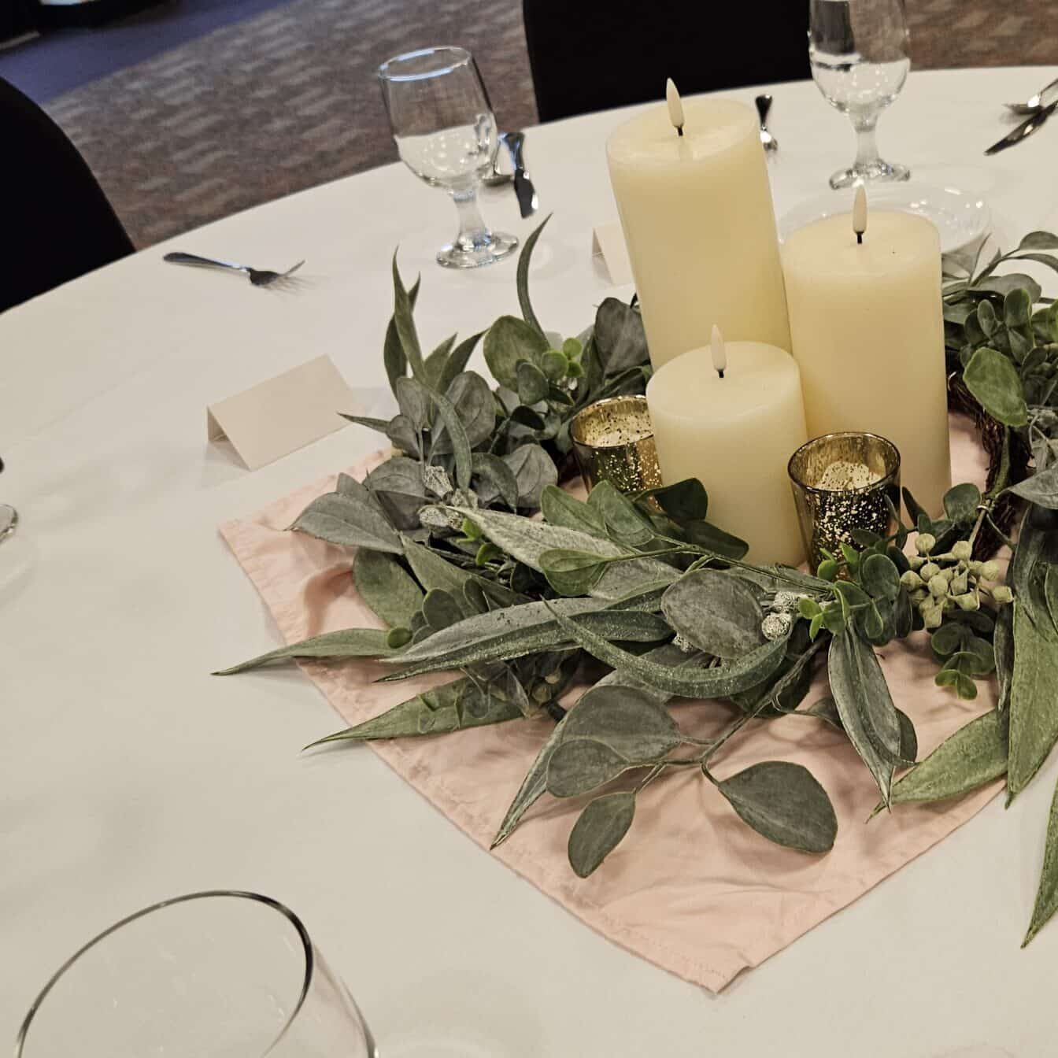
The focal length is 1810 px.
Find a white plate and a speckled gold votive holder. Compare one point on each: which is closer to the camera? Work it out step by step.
White plate: at (907, 198), depth ≈ 119.2 cm
Speckled gold votive holder: at (844, 489), depth ≈ 85.1 cm
Depths: 85.1 < 119.2
Closer to the camera: speckled gold votive holder
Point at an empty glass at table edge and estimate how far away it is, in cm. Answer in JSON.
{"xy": [448, 141], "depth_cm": 126.2}
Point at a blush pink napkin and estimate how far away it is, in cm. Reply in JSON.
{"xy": [683, 812], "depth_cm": 80.4}
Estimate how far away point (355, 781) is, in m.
0.853
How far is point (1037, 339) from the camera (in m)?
0.957
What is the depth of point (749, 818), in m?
0.773
